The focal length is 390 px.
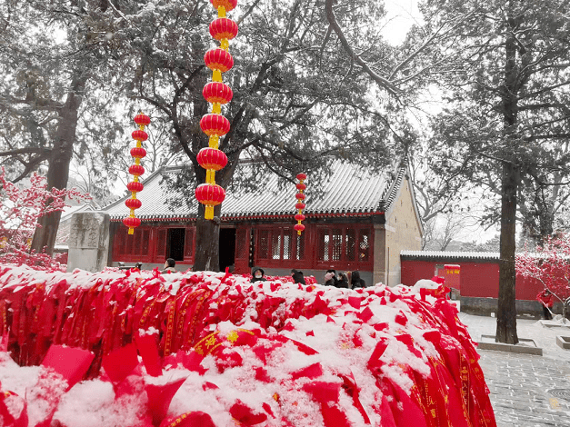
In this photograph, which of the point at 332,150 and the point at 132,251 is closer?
the point at 332,150

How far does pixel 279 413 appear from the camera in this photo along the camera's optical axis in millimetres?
509

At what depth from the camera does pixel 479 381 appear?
1.41 m

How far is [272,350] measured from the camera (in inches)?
24.9

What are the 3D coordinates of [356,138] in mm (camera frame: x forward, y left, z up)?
(9342, -1762, 1821)

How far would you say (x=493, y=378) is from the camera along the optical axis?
677 cm

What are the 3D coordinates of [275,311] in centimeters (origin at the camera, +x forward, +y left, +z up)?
(216, 5, -54)

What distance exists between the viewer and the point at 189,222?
17022mm

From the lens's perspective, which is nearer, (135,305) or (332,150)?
(135,305)

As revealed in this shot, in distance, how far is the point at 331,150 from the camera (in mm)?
9542

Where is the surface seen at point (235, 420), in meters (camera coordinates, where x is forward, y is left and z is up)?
(0.46, 0.06, -0.25)

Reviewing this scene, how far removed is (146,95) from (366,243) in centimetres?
915

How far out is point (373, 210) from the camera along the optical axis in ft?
44.4

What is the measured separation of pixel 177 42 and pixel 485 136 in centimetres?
656

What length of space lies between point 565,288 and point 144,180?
66.2 feet

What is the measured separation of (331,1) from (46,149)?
1153 centimetres

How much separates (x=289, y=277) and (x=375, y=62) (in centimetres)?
632

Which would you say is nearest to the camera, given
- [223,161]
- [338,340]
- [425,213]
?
[338,340]

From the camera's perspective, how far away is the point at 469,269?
16.4 m

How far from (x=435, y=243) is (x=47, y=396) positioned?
32.6 metres

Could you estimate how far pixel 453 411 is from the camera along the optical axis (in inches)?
35.9

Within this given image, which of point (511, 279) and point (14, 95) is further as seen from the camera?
point (14, 95)

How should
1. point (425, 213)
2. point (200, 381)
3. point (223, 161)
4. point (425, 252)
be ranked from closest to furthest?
point (200, 381), point (223, 161), point (425, 252), point (425, 213)
